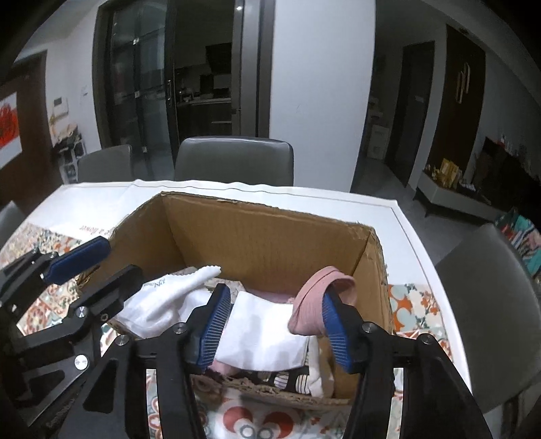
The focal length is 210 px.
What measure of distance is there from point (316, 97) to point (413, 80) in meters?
2.246

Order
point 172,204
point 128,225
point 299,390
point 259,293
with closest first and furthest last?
point 299,390 → point 128,225 → point 172,204 → point 259,293

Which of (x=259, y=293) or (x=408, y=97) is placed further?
(x=408, y=97)

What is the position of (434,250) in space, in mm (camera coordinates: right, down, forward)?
(1415, 155, 1423)

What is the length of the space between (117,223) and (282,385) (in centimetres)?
49.2

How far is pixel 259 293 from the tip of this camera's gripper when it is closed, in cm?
14.6

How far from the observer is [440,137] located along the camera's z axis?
60.26 inches

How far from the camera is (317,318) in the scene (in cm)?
11.0

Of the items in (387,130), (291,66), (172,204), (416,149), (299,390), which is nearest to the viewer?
(299,390)

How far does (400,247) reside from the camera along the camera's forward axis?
0.376 m

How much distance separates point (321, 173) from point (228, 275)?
121.6 cm

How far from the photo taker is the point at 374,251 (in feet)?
0.518

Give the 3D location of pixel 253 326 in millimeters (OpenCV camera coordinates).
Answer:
(-17, 83, 171)

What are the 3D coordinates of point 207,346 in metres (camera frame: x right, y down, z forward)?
(-0.027, 0.047, 0.073)

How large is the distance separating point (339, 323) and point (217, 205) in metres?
0.160

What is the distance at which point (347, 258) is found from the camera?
0.198 m

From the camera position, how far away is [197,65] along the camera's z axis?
2460 millimetres

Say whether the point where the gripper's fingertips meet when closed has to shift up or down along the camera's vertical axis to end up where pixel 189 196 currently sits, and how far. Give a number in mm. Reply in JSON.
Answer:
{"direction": "up", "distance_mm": 75}

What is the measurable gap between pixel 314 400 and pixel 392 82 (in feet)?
12.160

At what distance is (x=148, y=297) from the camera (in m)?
0.162

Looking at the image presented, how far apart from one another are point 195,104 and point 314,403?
11.888ft

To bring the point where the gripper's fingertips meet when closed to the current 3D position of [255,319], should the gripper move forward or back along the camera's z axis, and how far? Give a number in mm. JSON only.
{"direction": "forward", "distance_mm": 49}

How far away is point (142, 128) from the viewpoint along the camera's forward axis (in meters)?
1.305

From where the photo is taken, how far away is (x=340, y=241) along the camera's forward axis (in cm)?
18.8

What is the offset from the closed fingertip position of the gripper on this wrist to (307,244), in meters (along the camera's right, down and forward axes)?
(0.032, -0.025, 0.072)

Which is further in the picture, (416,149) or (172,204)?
(416,149)

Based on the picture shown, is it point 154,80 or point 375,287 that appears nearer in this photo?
point 375,287
